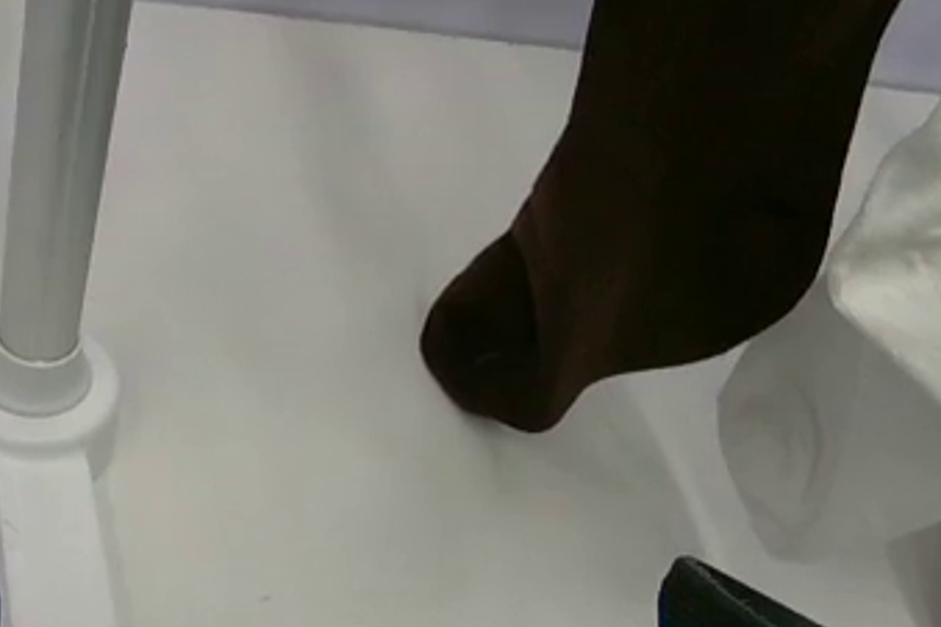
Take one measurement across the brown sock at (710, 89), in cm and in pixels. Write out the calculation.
Actual span ~ 7.6 cm
Opposite edges: (587, 31), (845, 153)
Apparent span = sqrt((845 - 587)**2 + (153 - 31)**2) = 285 px
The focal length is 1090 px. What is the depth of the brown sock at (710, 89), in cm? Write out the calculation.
Distance = focal length * actual span / apparent span = 1090 * 7.6 / 285 = 29.1 cm
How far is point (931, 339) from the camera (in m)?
0.245
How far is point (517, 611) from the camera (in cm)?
36.6
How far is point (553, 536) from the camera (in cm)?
38.9
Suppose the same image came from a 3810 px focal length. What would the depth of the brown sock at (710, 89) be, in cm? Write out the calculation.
Distance = focal length * actual span / apparent span = 3810 * 7.6 / 285 = 101.6 cm
